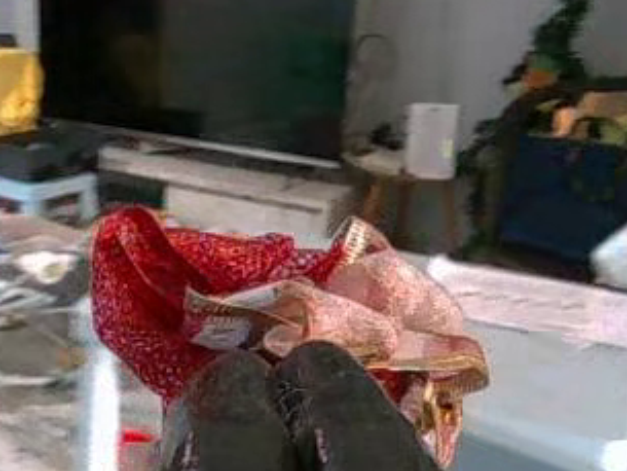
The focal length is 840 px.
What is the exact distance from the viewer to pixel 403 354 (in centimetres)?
11.4

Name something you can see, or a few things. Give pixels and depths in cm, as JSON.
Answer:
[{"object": "red-and-gold wrapper", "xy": [251, 299], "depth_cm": 11.2}]

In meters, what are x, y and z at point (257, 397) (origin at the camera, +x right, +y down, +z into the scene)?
(-0.005, 0.015, 0.078)

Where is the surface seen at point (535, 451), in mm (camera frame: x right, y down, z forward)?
(142, 140, 552)

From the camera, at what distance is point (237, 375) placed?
0.08m

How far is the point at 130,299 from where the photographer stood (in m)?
0.12

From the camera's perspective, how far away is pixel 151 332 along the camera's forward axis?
117 mm

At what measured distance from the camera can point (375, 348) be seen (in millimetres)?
112

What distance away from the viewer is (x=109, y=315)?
0.12 m

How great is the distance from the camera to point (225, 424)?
0.232 ft

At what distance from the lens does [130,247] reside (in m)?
0.12
